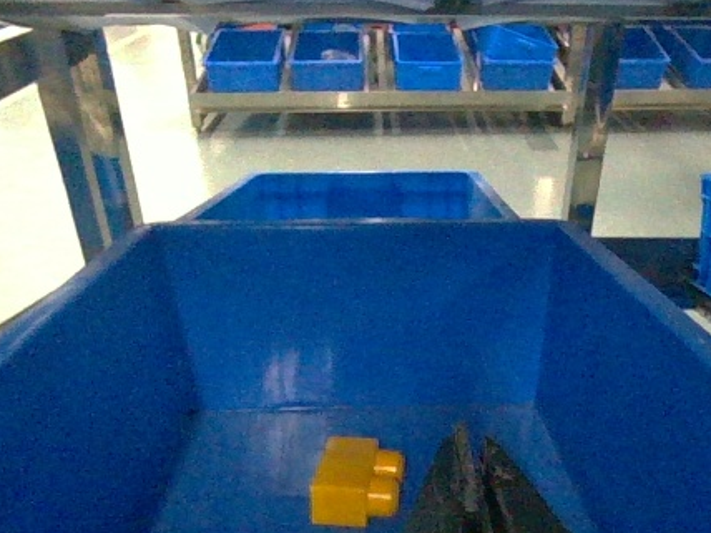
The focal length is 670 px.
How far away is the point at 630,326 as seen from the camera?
1.276ft

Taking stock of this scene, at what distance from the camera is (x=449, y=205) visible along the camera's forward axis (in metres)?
0.964

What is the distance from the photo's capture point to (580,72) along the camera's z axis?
877 mm

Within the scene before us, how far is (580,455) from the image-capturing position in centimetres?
46.4

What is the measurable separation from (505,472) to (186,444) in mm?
509

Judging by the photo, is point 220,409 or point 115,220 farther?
point 115,220

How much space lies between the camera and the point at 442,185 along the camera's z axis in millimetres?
964

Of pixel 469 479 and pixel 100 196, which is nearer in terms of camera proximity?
pixel 469 479

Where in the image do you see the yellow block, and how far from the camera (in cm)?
[356,482], 44.7 cm

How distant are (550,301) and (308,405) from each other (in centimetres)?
23.1

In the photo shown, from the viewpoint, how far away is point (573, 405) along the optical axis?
0.486 metres

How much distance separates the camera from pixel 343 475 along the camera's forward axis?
17.89 inches

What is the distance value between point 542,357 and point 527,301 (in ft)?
0.172

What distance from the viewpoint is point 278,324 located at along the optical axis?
1.897 feet

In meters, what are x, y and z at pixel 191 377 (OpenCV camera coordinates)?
(-0.143, 0.098, 0.592)

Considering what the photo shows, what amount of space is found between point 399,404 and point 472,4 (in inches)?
14.39

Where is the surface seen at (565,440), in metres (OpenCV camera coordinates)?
(0.161, 0.135, 0.499)

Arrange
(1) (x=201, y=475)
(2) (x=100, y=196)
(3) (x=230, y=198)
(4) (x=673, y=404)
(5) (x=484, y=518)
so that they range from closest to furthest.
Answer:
(5) (x=484, y=518)
(4) (x=673, y=404)
(1) (x=201, y=475)
(3) (x=230, y=198)
(2) (x=100, y=196)
